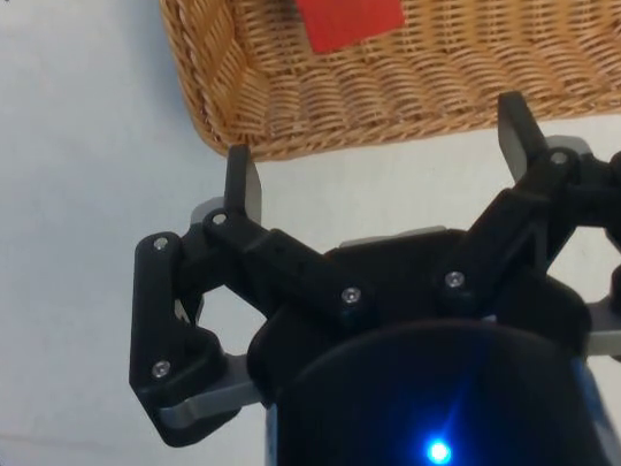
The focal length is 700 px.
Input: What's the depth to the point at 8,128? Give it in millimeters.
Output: 454 millimeters.
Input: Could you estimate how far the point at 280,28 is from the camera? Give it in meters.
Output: 0.416 meters.
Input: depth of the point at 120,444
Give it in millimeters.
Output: 674 millimeters.
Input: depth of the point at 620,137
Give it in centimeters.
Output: 49.6 centimeters.
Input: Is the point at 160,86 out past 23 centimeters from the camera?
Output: Yes.
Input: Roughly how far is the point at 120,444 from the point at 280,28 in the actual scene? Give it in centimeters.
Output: 44.7 centimeters.
